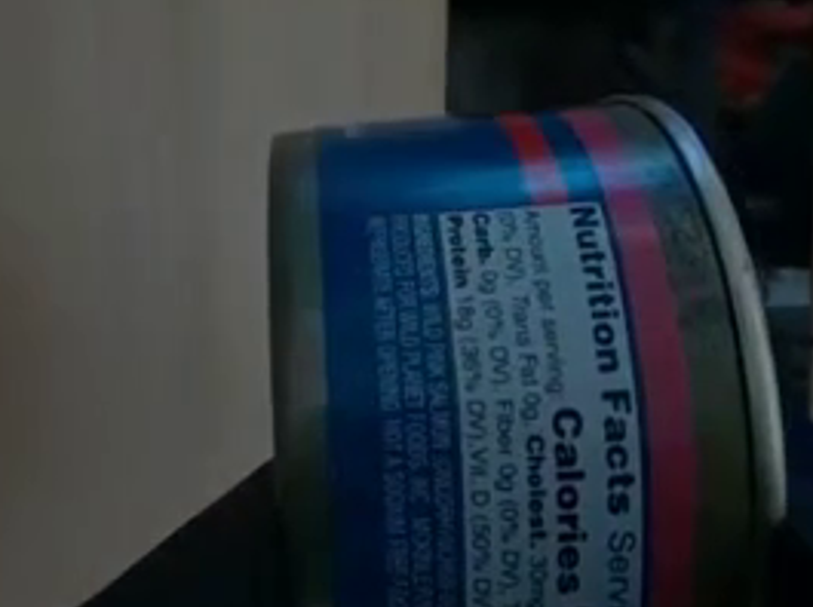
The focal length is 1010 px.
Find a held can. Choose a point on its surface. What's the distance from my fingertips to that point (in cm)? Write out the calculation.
Where the fingertips would meet: at (504, 498), depth ≈ 10.9 cm
Held can: at (523, 442), depth ≈ 8.8 cm
Forward = object depth - fingertip depth = 8.8 - 10.9 = -2.1 cm
Right of the fingertips ≈ 0.0 cm
Down from the fingertips ≈ -0.8 cm
Total distance = sqrt(forward^2 + right^2 + down^2) = sqrt((-2.1)^2 + 0.0^2 + (-0.8)^2) = 2.2 cm
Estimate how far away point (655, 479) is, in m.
0.088
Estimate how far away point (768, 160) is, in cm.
250.6
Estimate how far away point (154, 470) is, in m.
0.191
